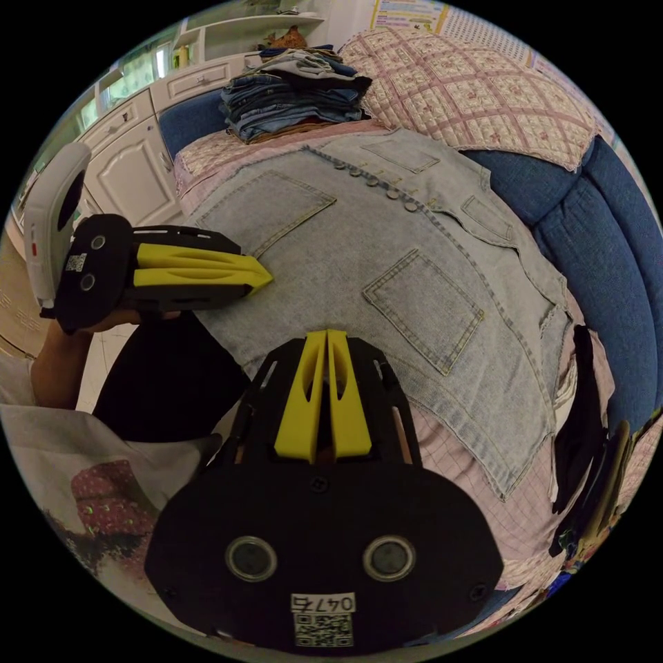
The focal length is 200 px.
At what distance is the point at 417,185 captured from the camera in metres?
0.551

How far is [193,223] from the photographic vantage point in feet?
1.480

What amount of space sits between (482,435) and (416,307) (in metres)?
0.305

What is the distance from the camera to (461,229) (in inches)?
19.84

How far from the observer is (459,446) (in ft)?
1.048

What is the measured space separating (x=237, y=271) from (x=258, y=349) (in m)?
0.151

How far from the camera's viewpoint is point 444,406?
1.046ft

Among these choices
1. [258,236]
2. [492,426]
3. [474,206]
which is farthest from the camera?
[474,206]

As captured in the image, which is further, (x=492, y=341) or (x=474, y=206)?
(x=474, y=206)

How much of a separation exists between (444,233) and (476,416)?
19.49 inches

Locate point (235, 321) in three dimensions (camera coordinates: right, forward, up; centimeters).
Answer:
(-19.4, 35.3, 3.6)

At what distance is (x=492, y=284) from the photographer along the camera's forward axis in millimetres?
437

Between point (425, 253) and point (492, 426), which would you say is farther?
point (425, 253)

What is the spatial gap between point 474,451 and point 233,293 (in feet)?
1.814

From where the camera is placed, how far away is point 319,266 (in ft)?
1.310

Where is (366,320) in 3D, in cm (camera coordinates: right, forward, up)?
(5.9, 36.7, 3.8)

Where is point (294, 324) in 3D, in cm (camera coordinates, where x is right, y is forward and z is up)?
(-7.6, 35.6, 2.8)

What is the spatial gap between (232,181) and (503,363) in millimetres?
997

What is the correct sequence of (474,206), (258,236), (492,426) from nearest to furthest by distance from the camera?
(492,426) < (258,236) < (474,206)

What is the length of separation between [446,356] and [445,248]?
30.8cm

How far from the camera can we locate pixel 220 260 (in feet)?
0.997

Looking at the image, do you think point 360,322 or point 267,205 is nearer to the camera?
point 360,322

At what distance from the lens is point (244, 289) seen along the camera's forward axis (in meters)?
0.339
